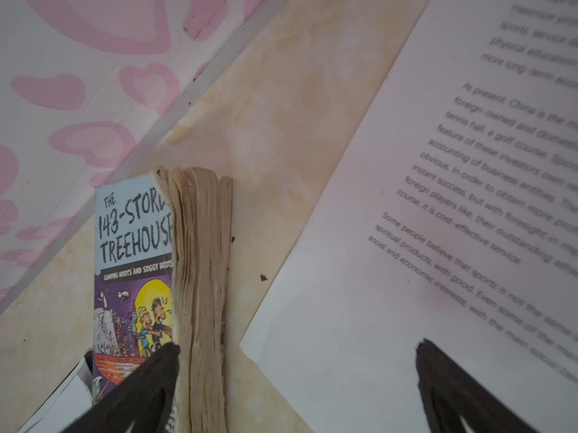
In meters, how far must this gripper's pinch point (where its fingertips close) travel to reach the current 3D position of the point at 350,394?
0.060

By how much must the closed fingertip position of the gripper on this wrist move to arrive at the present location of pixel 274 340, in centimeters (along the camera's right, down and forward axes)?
(-1.0, 2.1, 5.5)

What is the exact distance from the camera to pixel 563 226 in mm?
93

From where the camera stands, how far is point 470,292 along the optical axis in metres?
0.106

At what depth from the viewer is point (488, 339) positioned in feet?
0.337

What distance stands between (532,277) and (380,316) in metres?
0.064

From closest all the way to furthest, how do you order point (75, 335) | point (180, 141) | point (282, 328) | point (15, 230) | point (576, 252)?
point (576, 252)
point (282, 328)
point (180, 141)
point (75, 335)
point (15, 230)

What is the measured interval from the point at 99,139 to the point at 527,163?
0.300 meters

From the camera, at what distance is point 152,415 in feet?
0.266

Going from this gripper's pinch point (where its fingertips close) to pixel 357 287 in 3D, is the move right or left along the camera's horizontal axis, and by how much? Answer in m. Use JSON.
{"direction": "right", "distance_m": 0.035}

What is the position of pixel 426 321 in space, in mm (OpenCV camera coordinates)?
(65, 47, 114)

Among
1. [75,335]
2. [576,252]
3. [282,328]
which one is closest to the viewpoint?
[576,252]

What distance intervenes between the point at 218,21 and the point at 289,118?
9.8 cm

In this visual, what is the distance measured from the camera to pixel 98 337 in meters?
0.200

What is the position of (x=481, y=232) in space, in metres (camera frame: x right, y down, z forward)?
(0.085, 0.007, 0.105)

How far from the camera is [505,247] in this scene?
101mm

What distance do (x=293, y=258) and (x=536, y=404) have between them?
0.392 feet

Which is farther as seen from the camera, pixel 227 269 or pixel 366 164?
pixel 227 269

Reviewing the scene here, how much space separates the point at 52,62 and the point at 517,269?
11.04 inches

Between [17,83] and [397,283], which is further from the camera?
[17,83]

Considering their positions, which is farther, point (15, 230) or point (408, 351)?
point (15, 230)

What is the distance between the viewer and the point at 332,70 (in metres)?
0.139

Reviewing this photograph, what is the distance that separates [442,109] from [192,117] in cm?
16.5

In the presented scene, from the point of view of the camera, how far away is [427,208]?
11.5 centimetres

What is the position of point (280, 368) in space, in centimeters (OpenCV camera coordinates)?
(-0.5, 8.6, 14.7)

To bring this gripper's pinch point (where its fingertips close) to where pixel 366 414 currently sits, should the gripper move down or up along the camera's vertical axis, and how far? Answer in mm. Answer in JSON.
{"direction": "down", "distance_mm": 45}

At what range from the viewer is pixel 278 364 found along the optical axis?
0.147m
